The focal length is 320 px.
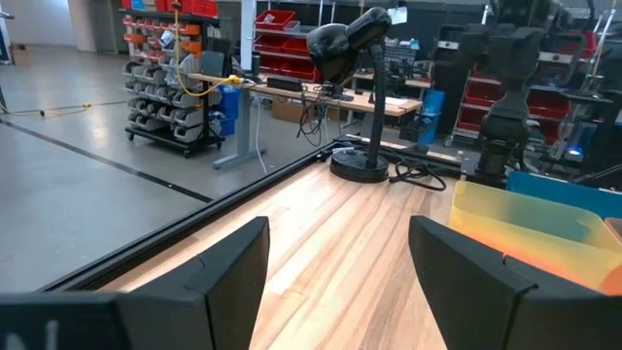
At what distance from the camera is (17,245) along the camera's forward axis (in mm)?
1641

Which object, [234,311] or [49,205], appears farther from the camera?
[49,205]

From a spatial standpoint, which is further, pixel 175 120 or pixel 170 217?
pixel 175 120

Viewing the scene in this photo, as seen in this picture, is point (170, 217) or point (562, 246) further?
point (170, 217)

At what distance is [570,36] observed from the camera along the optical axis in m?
0.407

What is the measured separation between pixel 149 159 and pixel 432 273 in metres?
3.254

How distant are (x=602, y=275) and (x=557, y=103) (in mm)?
4353

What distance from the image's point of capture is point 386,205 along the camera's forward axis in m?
0.546

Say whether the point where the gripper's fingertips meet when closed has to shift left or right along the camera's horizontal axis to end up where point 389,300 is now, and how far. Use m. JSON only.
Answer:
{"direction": "right", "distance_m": 0.070}

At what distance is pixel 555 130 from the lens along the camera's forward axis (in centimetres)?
361.7

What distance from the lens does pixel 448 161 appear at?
0.769 metres

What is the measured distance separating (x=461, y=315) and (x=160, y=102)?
3.390 metres

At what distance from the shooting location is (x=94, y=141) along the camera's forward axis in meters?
3.215

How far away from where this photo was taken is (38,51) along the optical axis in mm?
6061

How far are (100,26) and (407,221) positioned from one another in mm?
8141

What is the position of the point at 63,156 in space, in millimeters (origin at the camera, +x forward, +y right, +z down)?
(2794, -2243, -197)

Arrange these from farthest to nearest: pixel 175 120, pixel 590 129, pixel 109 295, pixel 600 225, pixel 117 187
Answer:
1. pixel 590 129
2. pixel 175 120
3. pixel 117 187
4. pixel 600 225
5. pixel 109 295

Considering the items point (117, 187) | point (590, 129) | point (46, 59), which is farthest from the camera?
point (46, 59)

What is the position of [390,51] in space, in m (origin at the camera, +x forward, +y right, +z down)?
(4.835, 1.182, -1.958)

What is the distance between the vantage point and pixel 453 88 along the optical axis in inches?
178.27

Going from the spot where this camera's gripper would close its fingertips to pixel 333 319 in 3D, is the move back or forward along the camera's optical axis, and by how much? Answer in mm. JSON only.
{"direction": "forward", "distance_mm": 195}

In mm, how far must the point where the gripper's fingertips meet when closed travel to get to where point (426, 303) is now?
278

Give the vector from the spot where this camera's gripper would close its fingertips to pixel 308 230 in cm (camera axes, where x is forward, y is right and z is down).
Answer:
(33.9, -1.7, 5.6)

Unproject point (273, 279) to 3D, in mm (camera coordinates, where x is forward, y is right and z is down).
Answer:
(349, -44, 113)

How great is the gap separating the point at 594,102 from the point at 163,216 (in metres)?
4.404

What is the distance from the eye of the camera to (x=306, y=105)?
222.1cm

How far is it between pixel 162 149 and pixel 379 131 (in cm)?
309.5
